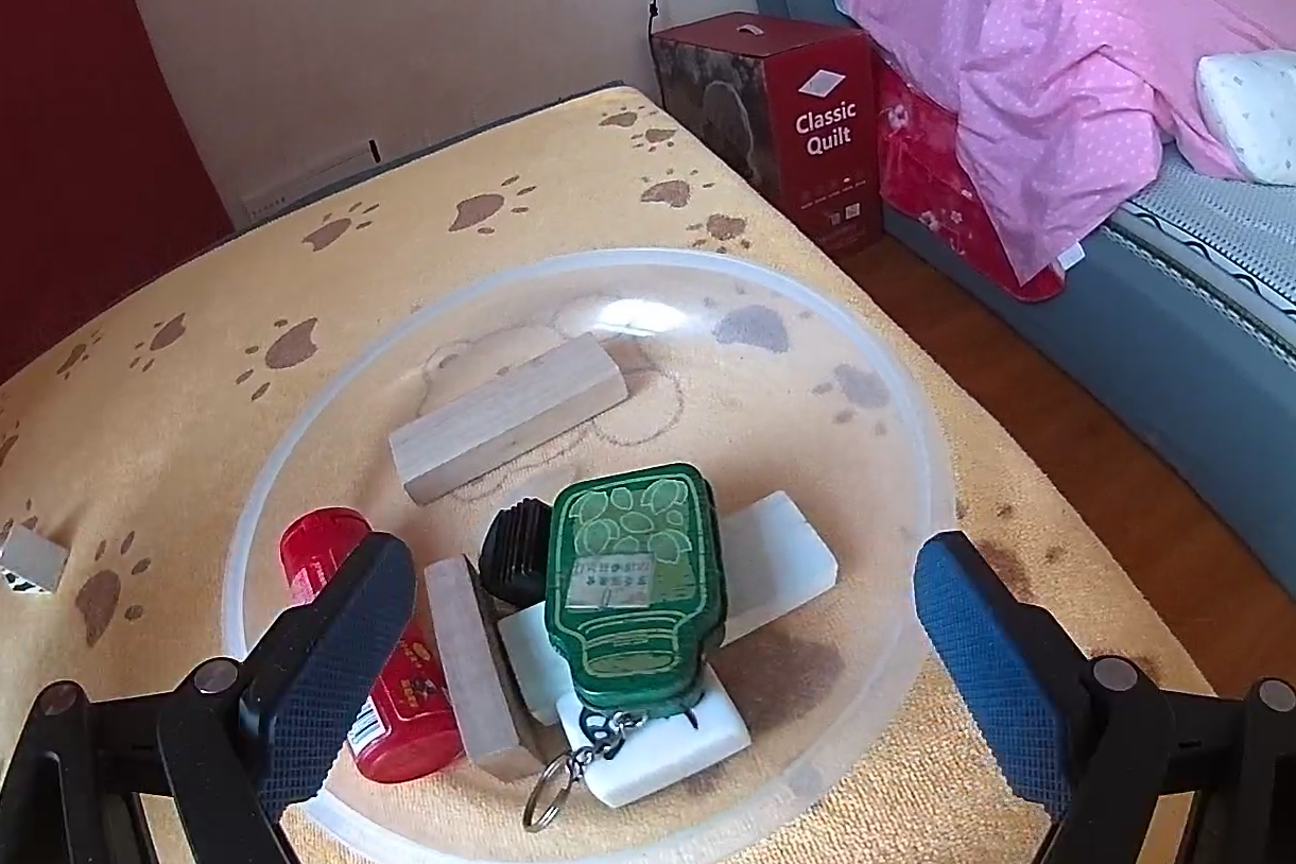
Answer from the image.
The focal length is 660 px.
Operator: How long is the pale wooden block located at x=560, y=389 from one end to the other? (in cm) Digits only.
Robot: 9.0
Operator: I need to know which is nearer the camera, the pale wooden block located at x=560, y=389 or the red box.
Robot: pale wooden block
